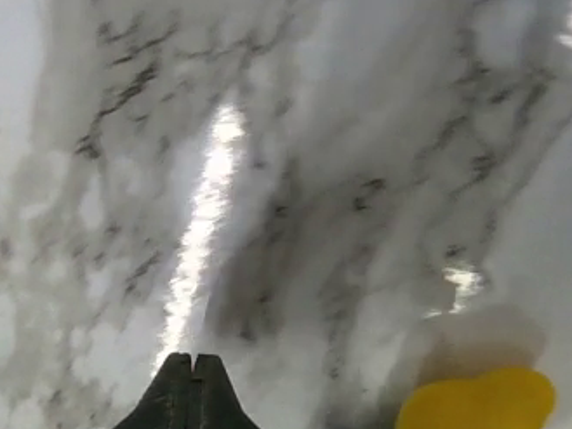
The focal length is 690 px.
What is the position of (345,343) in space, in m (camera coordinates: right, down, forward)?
(0.013, 0.029, 0.153)

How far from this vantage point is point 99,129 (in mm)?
144

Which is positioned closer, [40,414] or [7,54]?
[7,54]

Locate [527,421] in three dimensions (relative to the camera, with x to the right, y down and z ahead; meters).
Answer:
(0.047, 0.041, 0.134)

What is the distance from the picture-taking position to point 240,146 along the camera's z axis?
141 mm

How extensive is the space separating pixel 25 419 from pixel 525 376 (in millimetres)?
128

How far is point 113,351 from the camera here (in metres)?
0.17

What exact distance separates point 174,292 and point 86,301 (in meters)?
0.02

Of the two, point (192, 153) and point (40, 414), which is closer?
point (192, 153)

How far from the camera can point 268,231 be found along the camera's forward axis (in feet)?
0.48

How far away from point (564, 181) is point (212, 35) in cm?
7.2

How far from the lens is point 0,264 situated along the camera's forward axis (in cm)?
16.1

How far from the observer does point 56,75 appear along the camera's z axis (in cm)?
14.1

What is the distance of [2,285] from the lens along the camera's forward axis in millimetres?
163

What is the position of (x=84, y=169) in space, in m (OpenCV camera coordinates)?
(-0.044, -0.010, 0.148)

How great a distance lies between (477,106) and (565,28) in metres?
0.02

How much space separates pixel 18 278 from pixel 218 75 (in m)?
0.07

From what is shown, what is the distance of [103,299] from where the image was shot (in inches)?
6.28

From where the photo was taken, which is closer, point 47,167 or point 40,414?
point 47,167

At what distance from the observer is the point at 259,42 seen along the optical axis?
13.3 cm

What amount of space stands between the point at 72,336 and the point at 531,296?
106 mm
